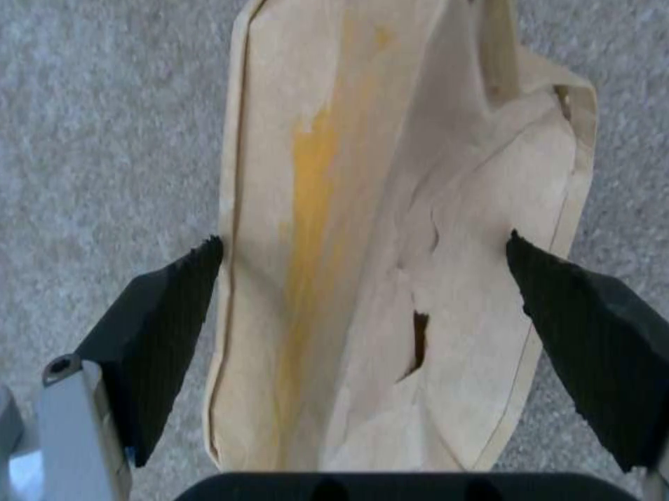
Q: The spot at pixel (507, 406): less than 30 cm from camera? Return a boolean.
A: True
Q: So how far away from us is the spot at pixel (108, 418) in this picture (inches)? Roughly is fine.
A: Maybe 3 in.
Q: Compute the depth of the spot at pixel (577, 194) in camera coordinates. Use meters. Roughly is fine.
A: Close to 0.13 m.
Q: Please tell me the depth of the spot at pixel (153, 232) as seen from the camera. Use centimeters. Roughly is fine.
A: The spot at pixel (153, 232) sits about 19 cm away.
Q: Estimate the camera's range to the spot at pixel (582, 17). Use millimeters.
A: About 131 mm from the camera.
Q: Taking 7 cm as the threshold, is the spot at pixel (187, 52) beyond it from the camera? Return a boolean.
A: True
